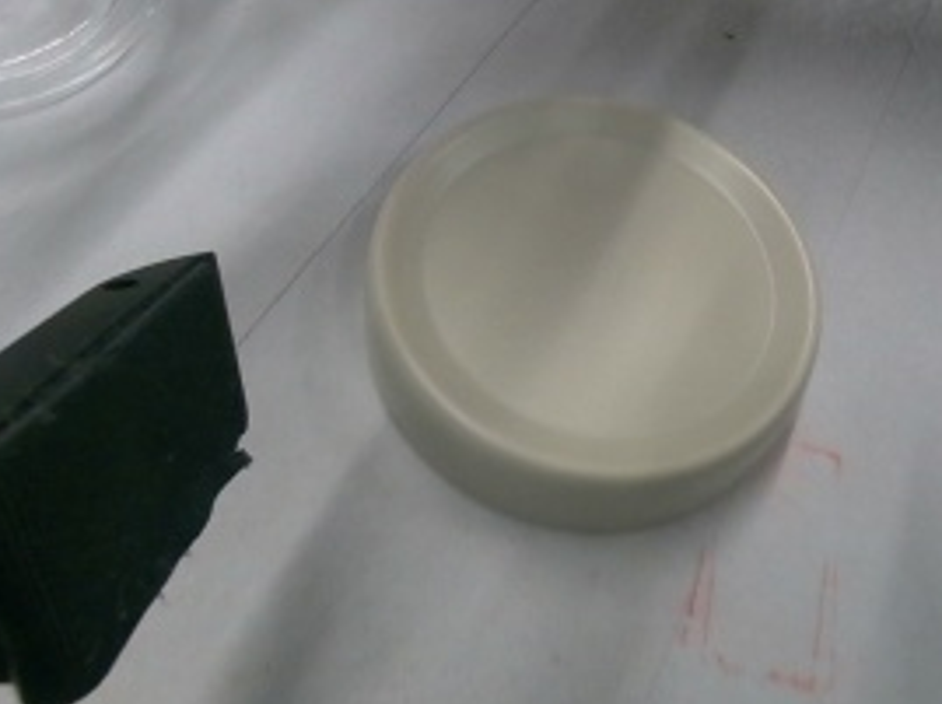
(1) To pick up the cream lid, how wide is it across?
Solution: Looks like 3.1 inches.
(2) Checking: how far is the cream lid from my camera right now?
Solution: The camera is 5.2 inches from the cream lid.
